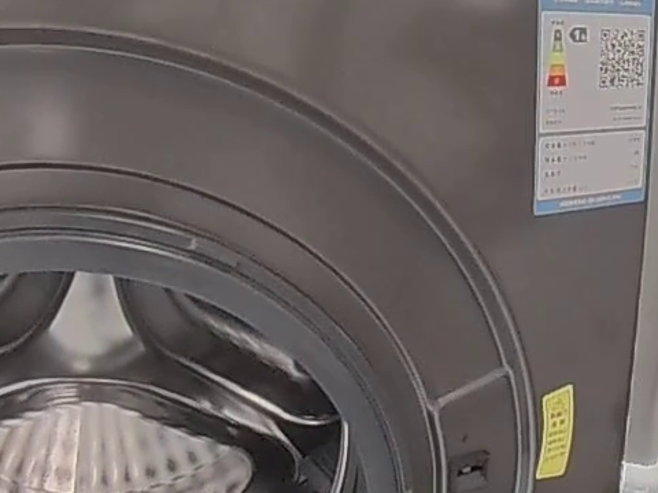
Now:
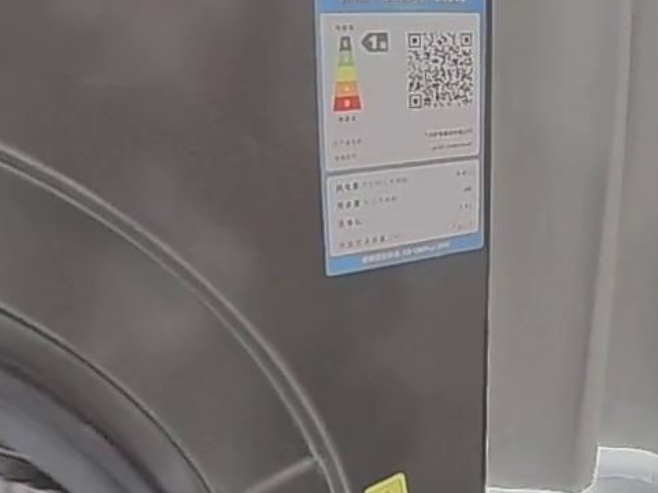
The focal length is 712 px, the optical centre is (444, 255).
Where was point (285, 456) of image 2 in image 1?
[484, 365]
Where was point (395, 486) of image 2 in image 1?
[565, 396]
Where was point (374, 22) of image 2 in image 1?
[578, 19]
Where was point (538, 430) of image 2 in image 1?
hidden
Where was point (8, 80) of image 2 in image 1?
[315, 48]
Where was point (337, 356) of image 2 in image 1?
[533, 282]
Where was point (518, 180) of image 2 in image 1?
hidden
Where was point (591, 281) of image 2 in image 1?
out of view
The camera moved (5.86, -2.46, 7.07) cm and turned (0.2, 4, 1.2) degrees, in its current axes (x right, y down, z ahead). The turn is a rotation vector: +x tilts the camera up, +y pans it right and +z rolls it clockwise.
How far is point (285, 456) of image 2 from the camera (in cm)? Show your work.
In image 1: (484, 365)
Lens distortion: too large to triangulate
Depth by eye ≈ 26.9 cm
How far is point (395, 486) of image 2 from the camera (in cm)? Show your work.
In image 1: (565, 396)
Lens distortion: too large to triangulate
Depth by eye ≈ 29.3 cm
